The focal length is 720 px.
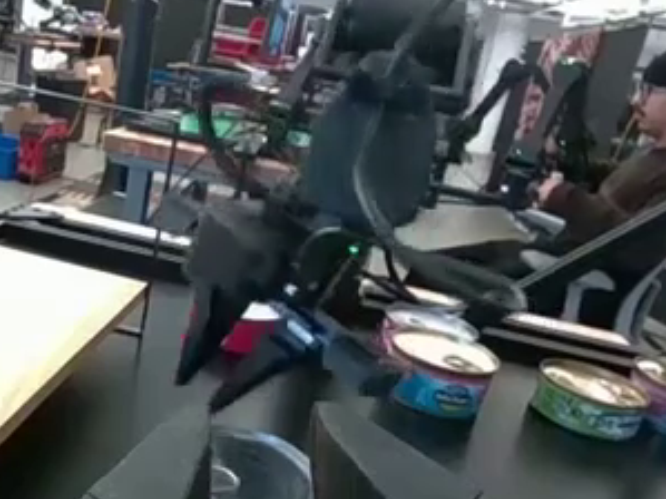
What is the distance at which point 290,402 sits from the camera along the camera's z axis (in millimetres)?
543

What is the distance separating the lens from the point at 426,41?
0.40 m

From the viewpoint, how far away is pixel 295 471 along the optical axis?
1.222ft

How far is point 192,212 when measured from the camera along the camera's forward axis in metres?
0.44

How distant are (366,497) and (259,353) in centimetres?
35.2

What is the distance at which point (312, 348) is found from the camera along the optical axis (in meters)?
0.40

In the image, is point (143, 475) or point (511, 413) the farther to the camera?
point (511, 413)

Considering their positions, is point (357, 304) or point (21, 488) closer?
point (21, 488)

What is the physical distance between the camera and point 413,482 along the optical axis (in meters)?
0.08

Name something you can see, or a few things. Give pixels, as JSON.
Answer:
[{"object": "person", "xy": [655, 139]}]

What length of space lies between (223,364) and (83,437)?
0.17 metres

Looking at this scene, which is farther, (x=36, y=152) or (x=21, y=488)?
(x=36, y=152)

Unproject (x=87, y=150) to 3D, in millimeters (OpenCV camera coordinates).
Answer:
(-1441, -588, 4136)

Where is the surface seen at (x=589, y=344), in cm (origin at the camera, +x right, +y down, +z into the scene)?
(26.9, 10.4, 82.9)

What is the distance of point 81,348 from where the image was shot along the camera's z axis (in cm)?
44.3

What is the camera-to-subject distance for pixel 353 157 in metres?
0.34

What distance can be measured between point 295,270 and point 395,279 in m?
0.45

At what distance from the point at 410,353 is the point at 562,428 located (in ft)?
0.47
